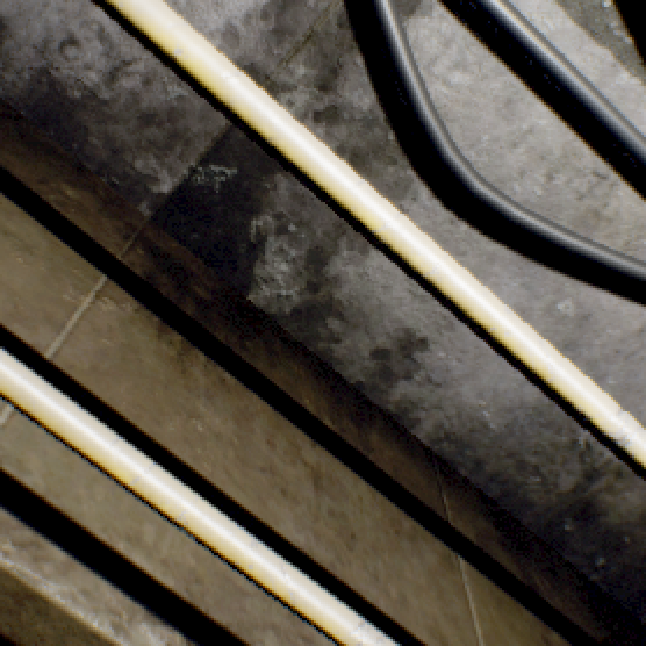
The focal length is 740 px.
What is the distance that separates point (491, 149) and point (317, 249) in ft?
2.00

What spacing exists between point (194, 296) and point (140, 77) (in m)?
0.67

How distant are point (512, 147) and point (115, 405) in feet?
4.55

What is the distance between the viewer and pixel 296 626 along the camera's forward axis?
1.46 metres

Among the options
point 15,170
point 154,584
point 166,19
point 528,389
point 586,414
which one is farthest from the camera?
point 528,389

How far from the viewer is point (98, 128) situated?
2167mm

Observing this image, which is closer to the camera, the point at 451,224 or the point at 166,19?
the point at 166,19

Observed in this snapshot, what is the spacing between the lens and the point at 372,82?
2115 mm

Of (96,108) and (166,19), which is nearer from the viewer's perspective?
(166,19)

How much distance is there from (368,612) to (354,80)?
1387mm

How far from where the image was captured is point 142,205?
7.46 feet

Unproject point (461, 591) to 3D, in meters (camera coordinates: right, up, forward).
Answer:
(0.35, -0.68, 2.06)

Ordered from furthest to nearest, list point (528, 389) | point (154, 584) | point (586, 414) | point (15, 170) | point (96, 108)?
point (528, 389)
point (96, 108)
point (15, 170)
point (154, 584)
point (586, 414)

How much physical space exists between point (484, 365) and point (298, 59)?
45.9 inches

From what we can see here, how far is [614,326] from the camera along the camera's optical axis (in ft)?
8.08

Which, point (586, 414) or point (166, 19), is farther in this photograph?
point (586, 414)

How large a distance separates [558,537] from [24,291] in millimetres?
2110

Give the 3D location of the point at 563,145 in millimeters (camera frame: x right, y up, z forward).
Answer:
(707, 536, 2198)

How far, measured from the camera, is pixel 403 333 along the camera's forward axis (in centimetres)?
247

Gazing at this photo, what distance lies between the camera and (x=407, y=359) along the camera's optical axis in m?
2.51

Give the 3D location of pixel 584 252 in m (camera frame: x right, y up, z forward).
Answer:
(0.76, 0.22, 2.23)

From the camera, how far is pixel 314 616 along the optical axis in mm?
1065

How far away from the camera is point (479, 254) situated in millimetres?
2353
